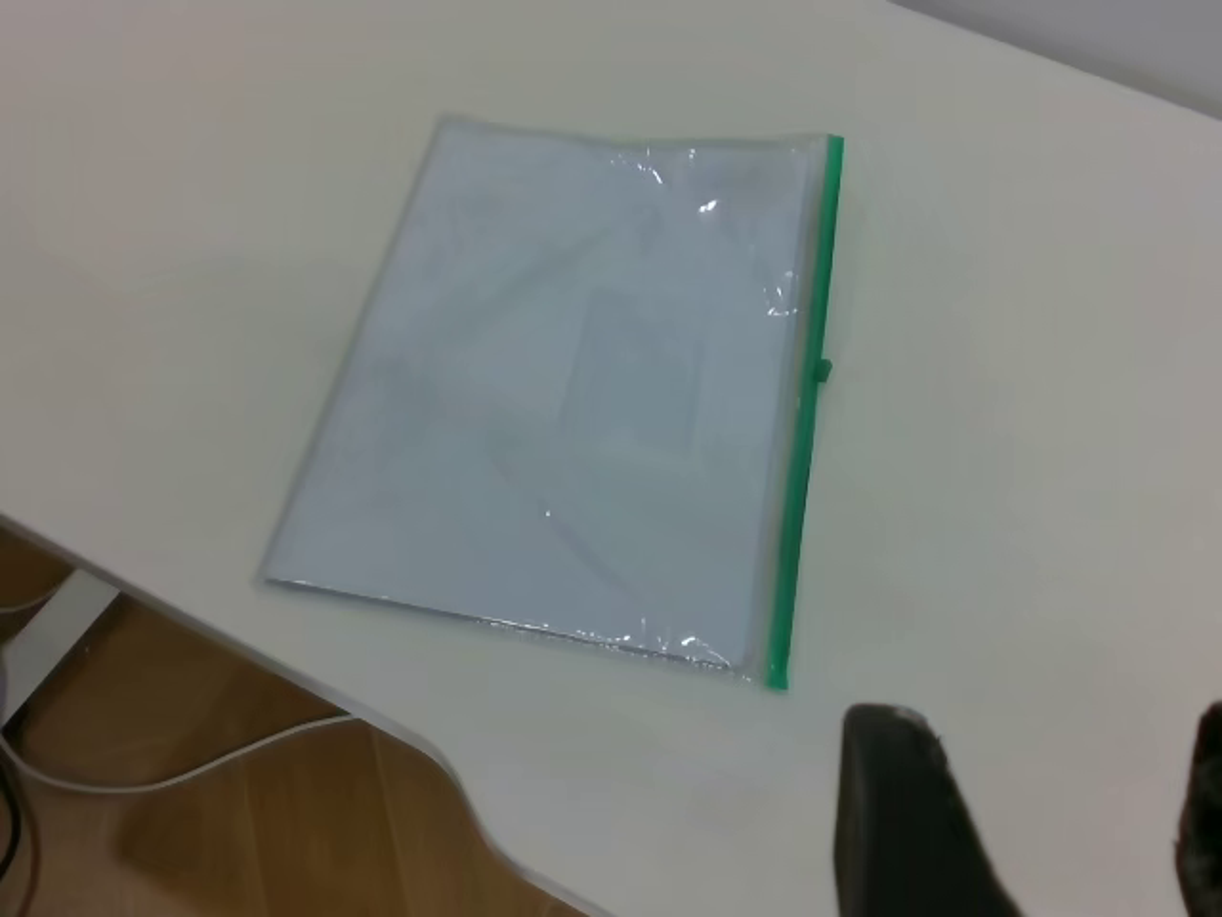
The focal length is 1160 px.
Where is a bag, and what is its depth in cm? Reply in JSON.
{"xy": [575, 402], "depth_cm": 57.6}
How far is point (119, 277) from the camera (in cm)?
61.6
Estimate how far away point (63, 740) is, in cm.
133.1
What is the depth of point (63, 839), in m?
1.270
